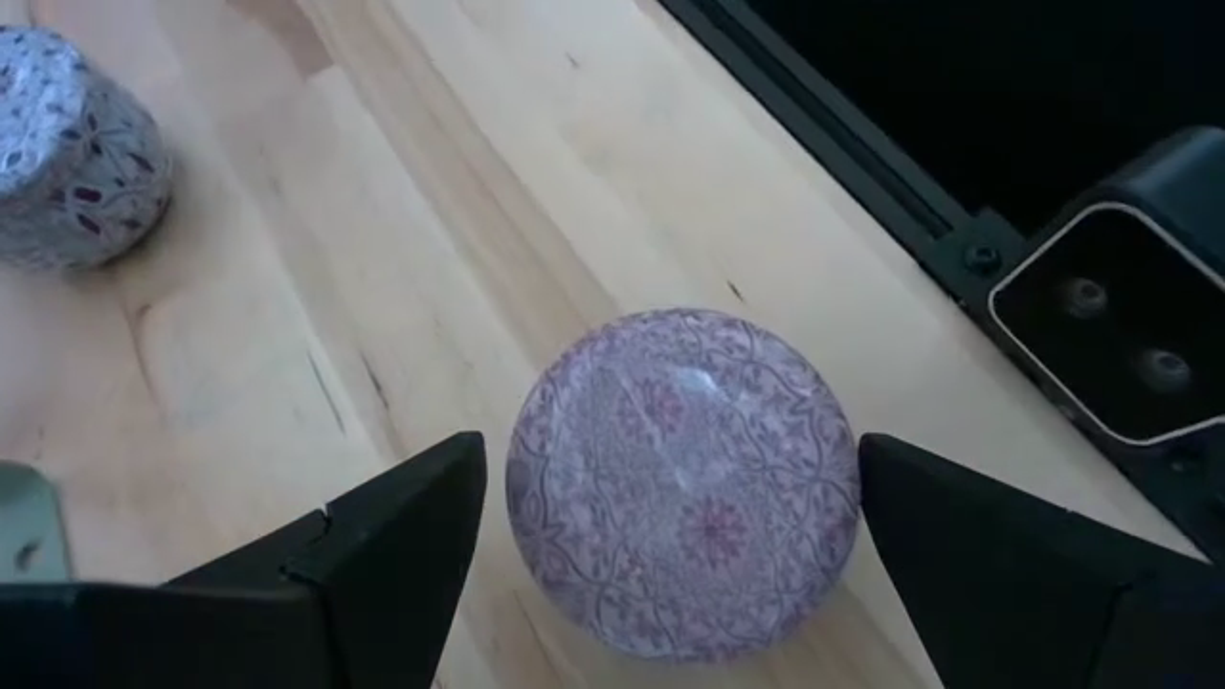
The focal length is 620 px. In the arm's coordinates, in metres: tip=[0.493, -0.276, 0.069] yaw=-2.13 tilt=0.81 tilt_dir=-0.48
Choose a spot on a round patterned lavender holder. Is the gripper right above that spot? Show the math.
Round patterned lavender holder: pixel (680, 479)
Spot straight below the gripper: (675, 458)
Offset right in the picture ≈ 0.001 m
Offset up in the picture ≈ -0.005 m
Picture right, in the arm's axes = (cos(yaw), sin(yaw)) = (cos(-2.13), sin(-2.13)) = (-0.531, -0.848)
Picture up, in the arm's axes = (-sin(yaw), cos(yaw)) = (0.848, -0.531)
Move = offset right × picture right + offset up × picture up = 0.001 × (-0.531, -0.848) + (-0.005) × (0.848, -0.531) = (-0.005, 0.002) m
New position = tip + move = (0.493, -0.276) + (-0.005, 0.002) = (0.488, -0.274) m
Length of the move = √((-0.005)² + 0.002²) = 0.005 m
Lined up (within 0.02 m)? 0.005 < 0.02, so yes
